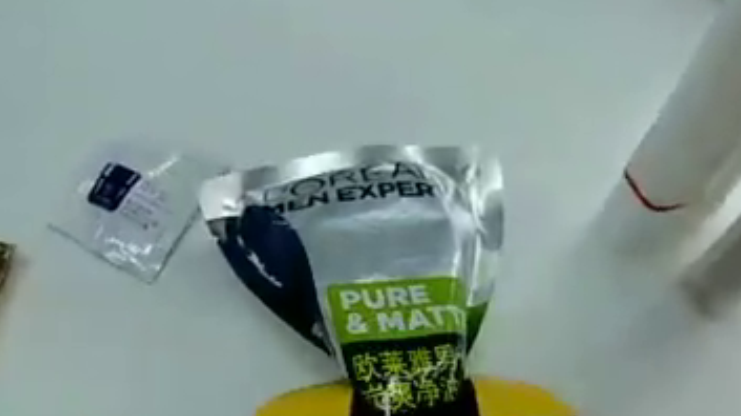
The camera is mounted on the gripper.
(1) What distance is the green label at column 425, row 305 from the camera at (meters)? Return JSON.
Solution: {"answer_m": 0.114}
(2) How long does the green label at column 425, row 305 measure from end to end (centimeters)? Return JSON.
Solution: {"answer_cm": 3.5}
